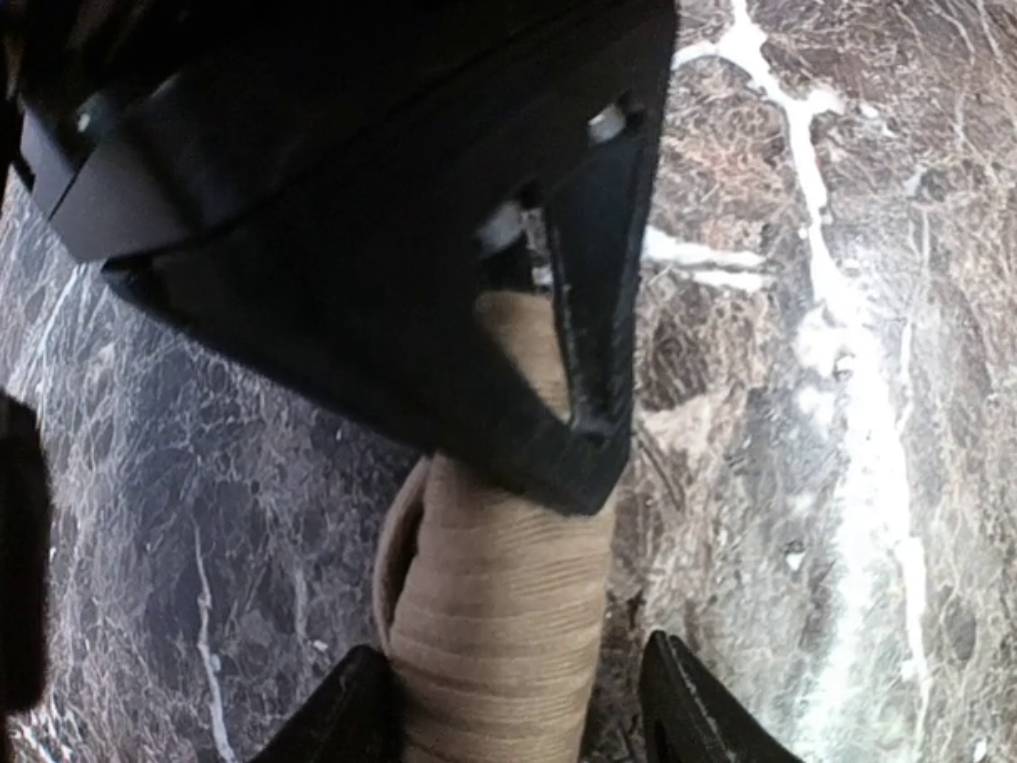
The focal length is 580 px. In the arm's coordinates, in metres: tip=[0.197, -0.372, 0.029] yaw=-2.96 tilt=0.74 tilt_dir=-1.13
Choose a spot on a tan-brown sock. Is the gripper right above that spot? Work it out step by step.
Tan-brown sock: pixel (490, 579)
Where the gripper would land: (517, 663)
Offset right in the picture ≈ 0.000 m
Offset up in the picture ≈ 0.017 m
Picture right, in the arm's axes = (cos(yaw), sin(yaw)) = (cos(-2.96), sin(-2.96)) = (-0.984, -0.181)
Picture up, in the arm's axes = (-sin(yaw), cos(yaw)) = (0.181, -0.984)
Move = offset right × picture right + offset up × picture up = 0.000 × (-0.984, -0.181) + 0.017 × (0.181, -0.984) = (0.003, -0.017) m
Target = tip + move = (0.197, -0.372) + (0.003, -0.017) = (0.200, -0.389) m
Distance to move = √(0.003² + (-0.017)²) = 0.017 m
Lined up (within 0.02 m)? 0.017 < 0.02, so yes
